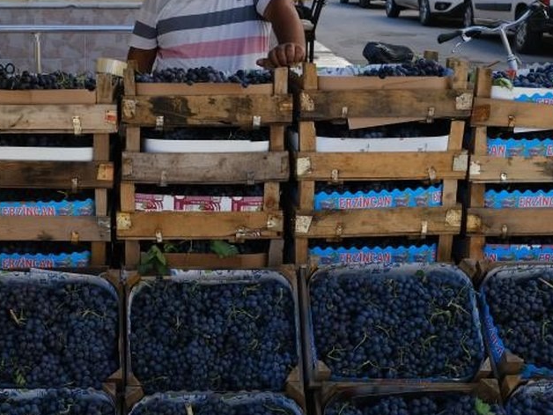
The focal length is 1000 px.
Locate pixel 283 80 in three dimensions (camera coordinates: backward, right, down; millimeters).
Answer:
(-4080, 27, -510)

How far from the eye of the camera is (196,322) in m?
3.87

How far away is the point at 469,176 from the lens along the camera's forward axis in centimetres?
424

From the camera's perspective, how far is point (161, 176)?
4.06m

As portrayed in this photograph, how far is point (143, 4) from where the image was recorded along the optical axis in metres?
4.95

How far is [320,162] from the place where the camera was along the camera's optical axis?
13.4 ft

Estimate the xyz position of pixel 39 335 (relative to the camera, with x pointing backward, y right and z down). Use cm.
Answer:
(-376, -89, 48)

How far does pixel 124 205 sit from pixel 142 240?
181 mm

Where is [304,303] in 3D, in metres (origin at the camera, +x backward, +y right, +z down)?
(-3.99, 0.11, 0.38)

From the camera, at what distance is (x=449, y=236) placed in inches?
170

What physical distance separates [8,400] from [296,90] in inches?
66.4

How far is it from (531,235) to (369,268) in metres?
0.81

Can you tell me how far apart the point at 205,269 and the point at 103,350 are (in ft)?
1.96

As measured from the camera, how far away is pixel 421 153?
4.18 m

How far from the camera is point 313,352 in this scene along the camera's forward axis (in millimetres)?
3777

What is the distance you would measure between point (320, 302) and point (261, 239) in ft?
1.46

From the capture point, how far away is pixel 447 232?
14.1 feet

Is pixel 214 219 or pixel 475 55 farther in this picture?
pixel 475 55

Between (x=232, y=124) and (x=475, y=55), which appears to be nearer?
(x=232, y=124)

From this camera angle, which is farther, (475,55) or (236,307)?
(475,55)

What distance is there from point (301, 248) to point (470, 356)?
33.5 inches
